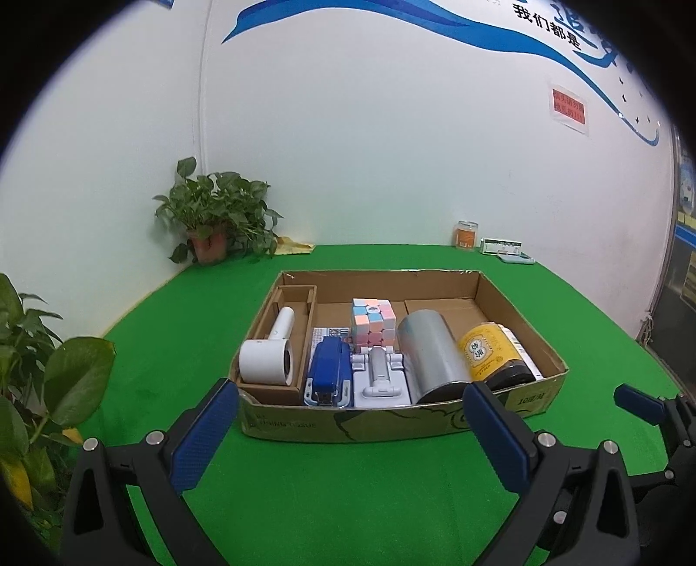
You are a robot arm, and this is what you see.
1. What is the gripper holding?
The gripper isn't holding anything; its jaws are open and empty.
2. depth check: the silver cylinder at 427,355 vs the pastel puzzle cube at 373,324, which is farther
From the camera's viewpoint, the farther of the silver cylinder at 427,355 and the pastel puzzle cube at 373,324 is the pastel puzzle cube.
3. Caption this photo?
Robot grippers face a cardboard box of assorted items on a green table.
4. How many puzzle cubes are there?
One
